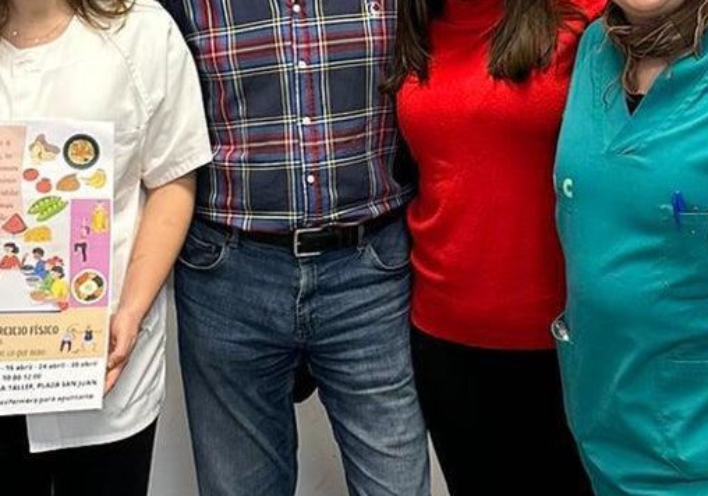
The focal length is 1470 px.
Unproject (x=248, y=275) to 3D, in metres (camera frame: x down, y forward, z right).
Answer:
(0.04, 2.16, -0.16)

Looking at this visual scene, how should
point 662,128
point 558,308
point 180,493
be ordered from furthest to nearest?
point 180,493 → point 558,308 → point 662,128

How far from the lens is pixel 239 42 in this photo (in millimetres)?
2110

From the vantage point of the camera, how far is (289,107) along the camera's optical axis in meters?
2.11

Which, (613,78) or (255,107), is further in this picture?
(255,107)

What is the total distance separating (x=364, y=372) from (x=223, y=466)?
28 centimetres

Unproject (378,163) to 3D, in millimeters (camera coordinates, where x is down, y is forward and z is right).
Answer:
(-123, 2154, 35)

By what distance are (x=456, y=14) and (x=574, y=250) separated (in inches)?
16.6

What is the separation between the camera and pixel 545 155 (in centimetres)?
198

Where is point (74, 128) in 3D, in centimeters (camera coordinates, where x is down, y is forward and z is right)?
(-16, 198, -38)

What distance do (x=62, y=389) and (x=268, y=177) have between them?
42 centimetres

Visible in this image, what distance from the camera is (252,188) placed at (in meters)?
2.13

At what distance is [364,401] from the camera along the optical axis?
221cm

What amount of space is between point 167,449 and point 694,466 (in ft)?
5.04

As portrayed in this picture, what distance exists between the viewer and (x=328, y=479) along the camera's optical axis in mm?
3108

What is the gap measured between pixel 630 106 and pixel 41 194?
2.60ft

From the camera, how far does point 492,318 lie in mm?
2045

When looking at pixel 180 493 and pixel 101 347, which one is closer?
pixel 101 347

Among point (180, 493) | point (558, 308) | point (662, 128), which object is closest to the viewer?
point (662, 128)

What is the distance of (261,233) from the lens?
2144mm

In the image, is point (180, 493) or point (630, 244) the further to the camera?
point (180, 493)

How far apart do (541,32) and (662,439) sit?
0.57 meters

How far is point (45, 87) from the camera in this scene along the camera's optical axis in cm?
202
